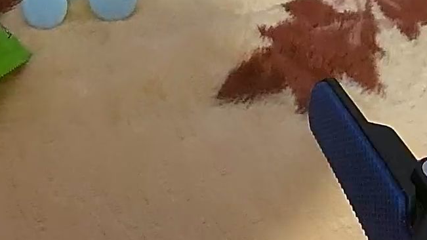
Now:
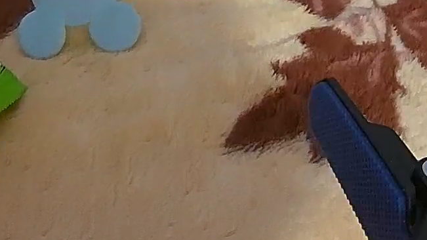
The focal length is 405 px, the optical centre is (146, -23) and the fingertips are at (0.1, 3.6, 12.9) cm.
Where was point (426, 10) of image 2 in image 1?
out of view
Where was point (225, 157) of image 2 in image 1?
[216, 107]
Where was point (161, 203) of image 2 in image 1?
[157, 149]
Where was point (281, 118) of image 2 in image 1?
[268, 74]
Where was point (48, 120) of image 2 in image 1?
[52, 80]
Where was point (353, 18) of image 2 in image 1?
out of view
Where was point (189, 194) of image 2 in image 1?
[184, 139]
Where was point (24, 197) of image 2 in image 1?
[30, 148]
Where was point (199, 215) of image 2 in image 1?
[193, 158]
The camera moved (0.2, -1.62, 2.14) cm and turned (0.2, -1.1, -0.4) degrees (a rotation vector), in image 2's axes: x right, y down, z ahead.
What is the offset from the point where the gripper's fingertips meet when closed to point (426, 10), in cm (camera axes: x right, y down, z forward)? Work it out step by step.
Same point in image 1: out of view, so can't triangulate
Estimated depth ≈ 24.7 cm
Right of the camera ≈ 20.8 cm
Down from the camera ≈ 2.5 cm
From the fingertips = (right, down, depth) − fingertips = (20.8, 2.5, 24.7) − (0.1, 3.6, 12.9) = (20.7, -1.1, 11.8) cm
Between the fingers? no
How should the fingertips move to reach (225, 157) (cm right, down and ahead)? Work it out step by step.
Same point in image 1: (216, 107)
Lens distortion: too large to triangulate
Estimated depth ≈ 16.9 cm
Right of the camera ≈ 3.6 cm
Down from the camera ≈ 8.2 cm
From the fingertips = (right, down, depth) − fingertips = (3.6, 8.2, 16.9) − (0.1, 3.6, 12.9) = (3.5, 4.6, 4.0) cm
Between the fingers? no
